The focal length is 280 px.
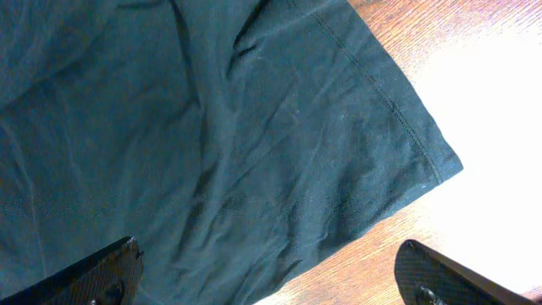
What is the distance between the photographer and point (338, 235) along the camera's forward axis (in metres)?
0.257

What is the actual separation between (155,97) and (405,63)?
21.8cm

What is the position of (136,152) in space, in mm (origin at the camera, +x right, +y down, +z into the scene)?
(-132, 1, 275)

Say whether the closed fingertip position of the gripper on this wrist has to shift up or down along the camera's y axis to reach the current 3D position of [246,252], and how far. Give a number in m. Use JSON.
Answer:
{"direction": "down", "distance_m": 0.070}

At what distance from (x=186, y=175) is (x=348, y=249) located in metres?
0.176

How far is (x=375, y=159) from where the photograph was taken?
0.786 feet

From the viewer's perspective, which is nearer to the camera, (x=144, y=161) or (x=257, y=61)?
(x=257, y=61)

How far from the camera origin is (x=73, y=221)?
0.313 m

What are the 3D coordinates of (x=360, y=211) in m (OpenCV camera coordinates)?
(0.084, 0.055, 0.250)

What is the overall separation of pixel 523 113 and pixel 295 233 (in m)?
0.214

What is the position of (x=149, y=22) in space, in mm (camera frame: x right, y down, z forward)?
(-103, -112, 237)

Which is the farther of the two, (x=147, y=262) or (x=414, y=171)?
(x=147, y=262)

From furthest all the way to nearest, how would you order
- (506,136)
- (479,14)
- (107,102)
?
(107,102) > (506,136) > (479,14)

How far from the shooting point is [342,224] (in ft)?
0.836

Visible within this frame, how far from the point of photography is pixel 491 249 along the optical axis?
0.251 m

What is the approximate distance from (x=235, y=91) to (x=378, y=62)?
12.2cm

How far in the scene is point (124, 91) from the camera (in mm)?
258

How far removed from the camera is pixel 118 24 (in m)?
0.242

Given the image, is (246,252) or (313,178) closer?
(313,178)

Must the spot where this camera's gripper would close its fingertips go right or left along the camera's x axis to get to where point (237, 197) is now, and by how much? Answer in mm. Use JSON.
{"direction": "left", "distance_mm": 30}

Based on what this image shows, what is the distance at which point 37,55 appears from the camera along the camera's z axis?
0.262 metres

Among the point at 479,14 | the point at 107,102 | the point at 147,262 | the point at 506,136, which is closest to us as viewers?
the point at 479,14

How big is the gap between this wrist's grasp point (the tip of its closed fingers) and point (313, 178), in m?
0.163

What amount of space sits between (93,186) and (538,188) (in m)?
0.423

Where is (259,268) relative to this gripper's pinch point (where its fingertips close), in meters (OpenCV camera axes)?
(-0.009, 0.087, 0.191)

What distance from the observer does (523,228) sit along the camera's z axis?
0.793ft

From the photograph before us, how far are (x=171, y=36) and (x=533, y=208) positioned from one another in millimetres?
347
